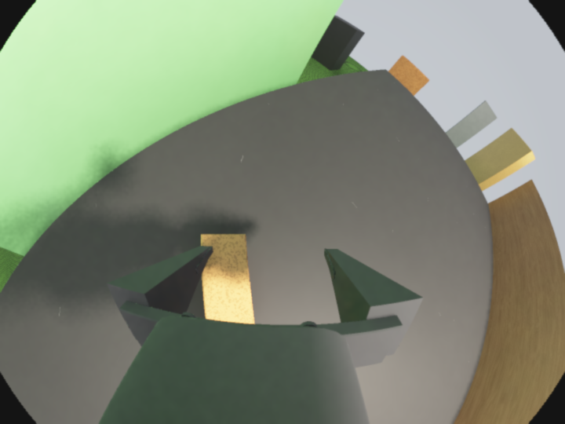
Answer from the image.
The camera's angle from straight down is 30°.
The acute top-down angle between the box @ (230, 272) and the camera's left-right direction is 83°.
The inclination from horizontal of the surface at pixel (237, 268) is 0°.
